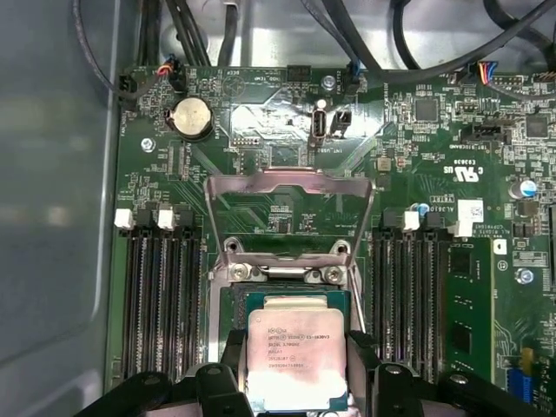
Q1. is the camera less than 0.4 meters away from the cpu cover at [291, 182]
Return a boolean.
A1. True

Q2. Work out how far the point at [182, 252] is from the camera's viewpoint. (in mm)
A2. Approx. 175 millimeters.

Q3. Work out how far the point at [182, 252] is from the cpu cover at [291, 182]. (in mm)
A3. Approx. 66 millimeters.

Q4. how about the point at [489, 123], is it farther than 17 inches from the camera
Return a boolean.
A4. False

